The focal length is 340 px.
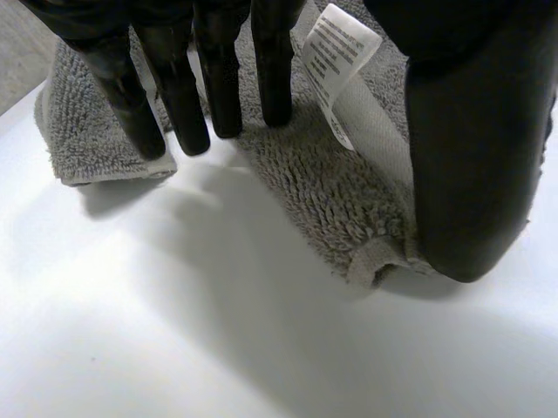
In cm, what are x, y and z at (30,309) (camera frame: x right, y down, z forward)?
(-11.7, 4.6, 15.9)

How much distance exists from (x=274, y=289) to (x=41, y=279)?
123mm

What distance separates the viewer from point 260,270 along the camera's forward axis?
0.143m

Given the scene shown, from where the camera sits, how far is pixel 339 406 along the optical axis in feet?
0.342

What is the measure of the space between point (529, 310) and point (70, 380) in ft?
0.550

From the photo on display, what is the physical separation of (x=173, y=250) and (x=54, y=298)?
6.1cm

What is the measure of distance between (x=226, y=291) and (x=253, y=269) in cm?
1.4

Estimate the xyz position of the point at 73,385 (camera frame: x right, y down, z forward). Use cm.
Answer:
(-7.9, 6.6, 12.9)

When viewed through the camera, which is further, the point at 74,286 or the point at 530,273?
the point at 74,286

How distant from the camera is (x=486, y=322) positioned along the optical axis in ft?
0.367

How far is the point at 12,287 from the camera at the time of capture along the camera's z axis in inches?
6.75

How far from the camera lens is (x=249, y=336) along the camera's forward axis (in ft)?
0.413

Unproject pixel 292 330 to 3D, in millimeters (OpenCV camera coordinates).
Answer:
(5, 43, 125)

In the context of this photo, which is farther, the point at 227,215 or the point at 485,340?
the point at 227,215

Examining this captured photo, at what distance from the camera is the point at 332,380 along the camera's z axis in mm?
110

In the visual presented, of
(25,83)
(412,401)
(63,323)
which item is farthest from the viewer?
(25,83)

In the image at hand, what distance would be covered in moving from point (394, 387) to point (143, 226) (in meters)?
0.135

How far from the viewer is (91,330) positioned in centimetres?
14.5

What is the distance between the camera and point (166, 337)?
13.4 cm

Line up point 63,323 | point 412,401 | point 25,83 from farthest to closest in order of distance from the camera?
1. point 25,83
2. point 63,323
3. point 412,401

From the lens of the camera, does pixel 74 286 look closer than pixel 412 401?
No

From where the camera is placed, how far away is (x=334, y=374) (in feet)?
0.367
